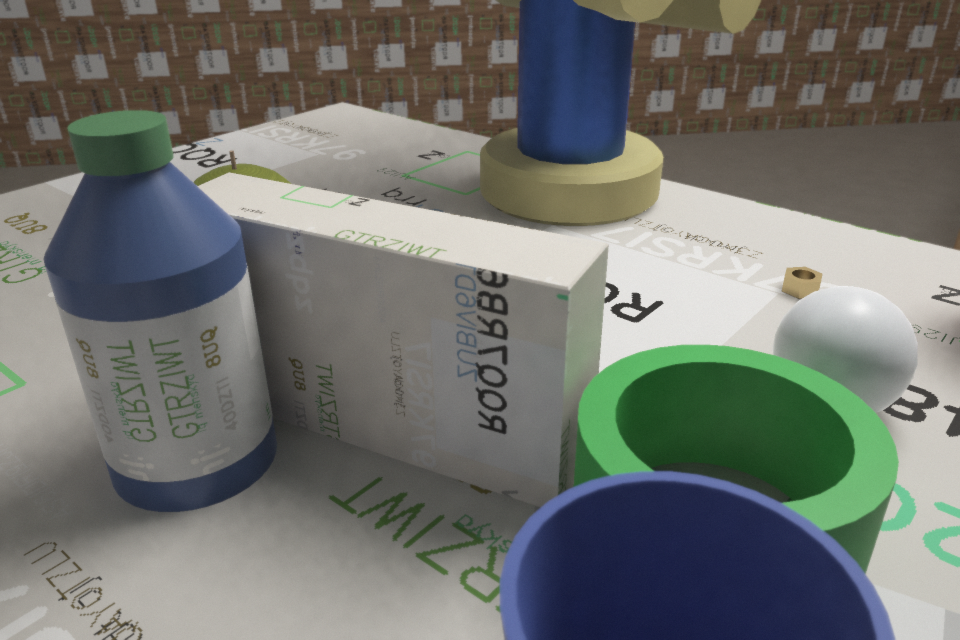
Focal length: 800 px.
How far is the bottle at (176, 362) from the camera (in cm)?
28.8
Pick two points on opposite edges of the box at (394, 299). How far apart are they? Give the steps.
Real size ≈ 10.1 cm
Endpoints: (367, 448), (412, 207)
Apparent size = √((412 - 367)² + (448 - 207)²) = 245 px
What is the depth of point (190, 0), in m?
2.644
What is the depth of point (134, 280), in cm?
25.5
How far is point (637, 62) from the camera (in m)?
2.946
